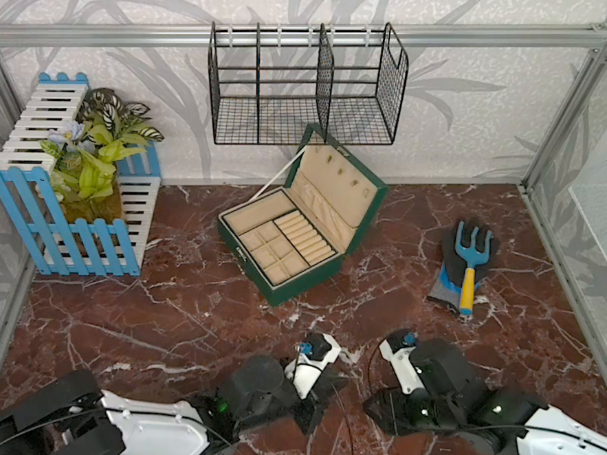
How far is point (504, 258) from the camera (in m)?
1.089
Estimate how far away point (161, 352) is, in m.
0.953
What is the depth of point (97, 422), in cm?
49.1
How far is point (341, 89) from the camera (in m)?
1.088
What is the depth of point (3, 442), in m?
0.440
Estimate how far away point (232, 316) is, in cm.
99.7
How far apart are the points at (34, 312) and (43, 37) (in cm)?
53.2
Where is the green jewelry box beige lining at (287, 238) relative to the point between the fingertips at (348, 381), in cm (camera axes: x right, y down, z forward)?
-8.8, -21.8, 25.5
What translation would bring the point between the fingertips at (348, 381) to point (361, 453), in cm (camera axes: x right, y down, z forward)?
2.8, 13.2, 4.0
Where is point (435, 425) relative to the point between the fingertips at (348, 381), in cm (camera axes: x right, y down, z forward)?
10.4, 2.9, -9.9
